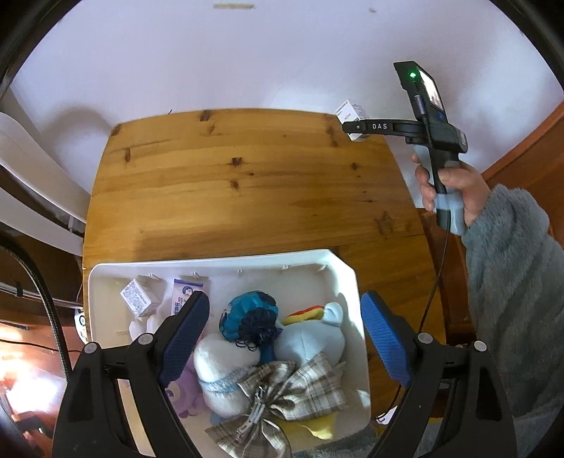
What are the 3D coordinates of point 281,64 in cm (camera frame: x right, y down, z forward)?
(0.5, -34.0, 33.8)

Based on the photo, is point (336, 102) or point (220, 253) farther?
point (336, 102)

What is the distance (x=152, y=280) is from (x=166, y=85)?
1.304 ft

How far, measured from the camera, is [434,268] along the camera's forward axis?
335 mm

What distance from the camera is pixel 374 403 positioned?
0.786 feet

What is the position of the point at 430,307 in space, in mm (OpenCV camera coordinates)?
(278, 134, 306)

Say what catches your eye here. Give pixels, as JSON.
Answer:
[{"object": "blue-white packet", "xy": [183, 294]}]

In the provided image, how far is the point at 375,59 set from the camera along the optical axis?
314 millimetres

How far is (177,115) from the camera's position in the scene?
40.3 cm

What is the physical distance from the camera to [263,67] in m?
0.340

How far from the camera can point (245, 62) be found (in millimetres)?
326

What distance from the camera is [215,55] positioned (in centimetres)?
30.2

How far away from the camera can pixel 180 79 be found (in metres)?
0.334

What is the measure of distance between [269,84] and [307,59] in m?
0.098

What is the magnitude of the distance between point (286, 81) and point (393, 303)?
0.478m

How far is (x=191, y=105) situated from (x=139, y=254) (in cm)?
34.5
